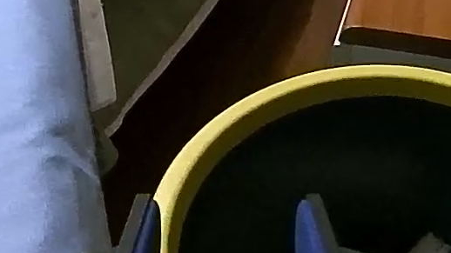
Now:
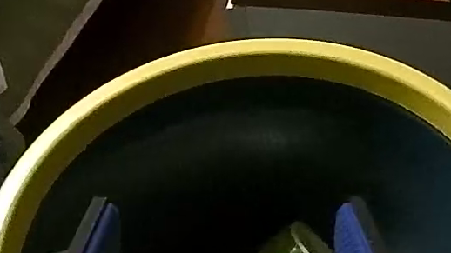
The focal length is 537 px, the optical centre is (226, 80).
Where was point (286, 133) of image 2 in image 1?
[402, 149]
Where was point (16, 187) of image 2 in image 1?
[184, 166]
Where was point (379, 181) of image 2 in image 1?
out of view
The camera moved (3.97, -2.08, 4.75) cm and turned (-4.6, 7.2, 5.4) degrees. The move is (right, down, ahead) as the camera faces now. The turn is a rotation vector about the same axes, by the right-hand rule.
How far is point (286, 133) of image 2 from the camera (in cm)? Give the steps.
In image 1: (402, 149)
Lens distortion: too large to triangulate
Estimated depth ≈ 29.1 cm
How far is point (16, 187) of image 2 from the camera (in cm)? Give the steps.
In image 1: (184, 166)
Lens distortion: too large to triangulate
Estimated depth ≈ 21.6 cm
